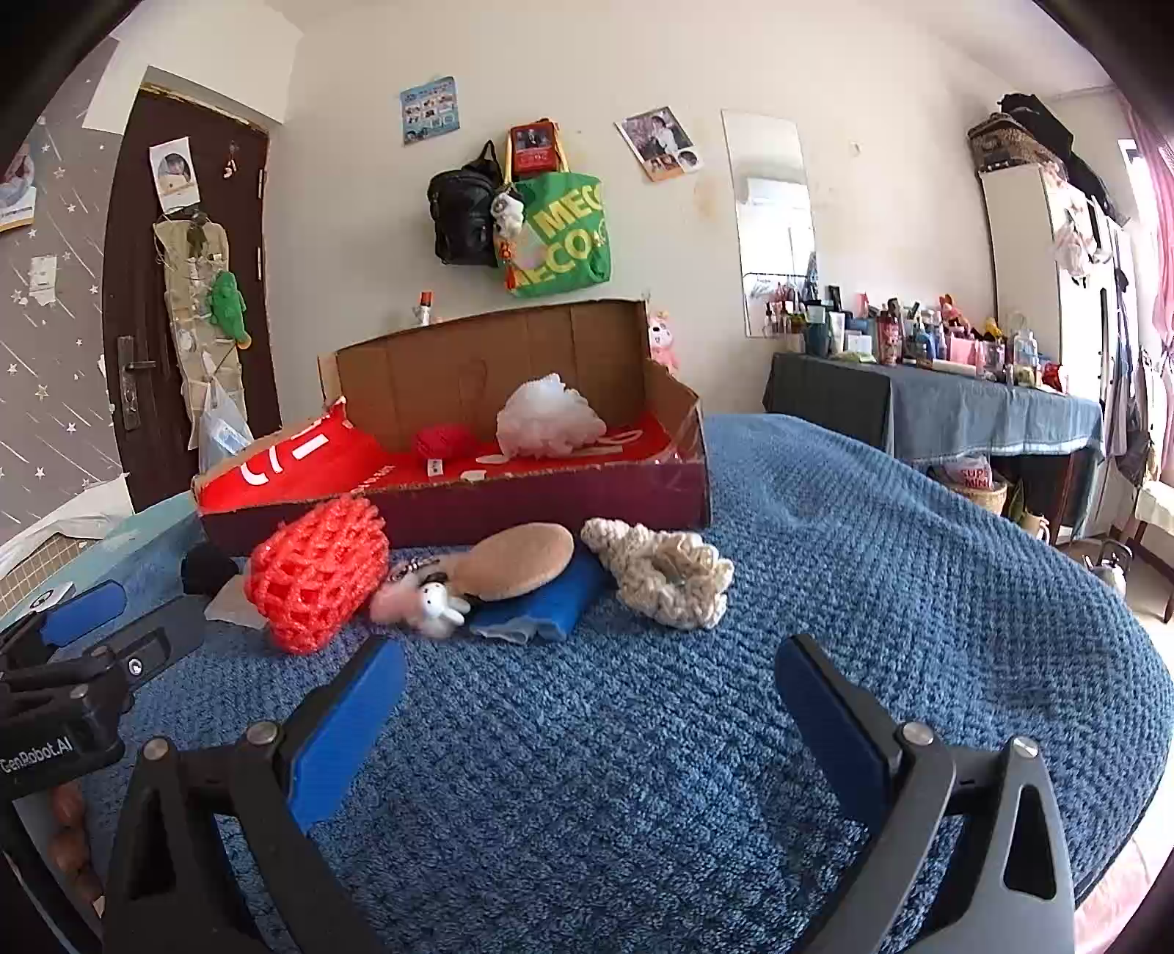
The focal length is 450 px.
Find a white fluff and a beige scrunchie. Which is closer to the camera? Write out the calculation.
White fluff: pixel (544, 419), depth ≈ 36.6 cm
Beige scrunchie: pixel (674, 577), depth ≈ 16.9 cm
Depths: 16.9 < 36.6
Closer: beige scrunchie
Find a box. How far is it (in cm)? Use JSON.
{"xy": [450, 372], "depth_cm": 45.7}
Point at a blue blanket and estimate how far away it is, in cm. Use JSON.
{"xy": [621, 787], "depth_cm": 10.2}
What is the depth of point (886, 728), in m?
0.062
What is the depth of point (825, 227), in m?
1.206
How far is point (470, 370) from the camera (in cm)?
45.7
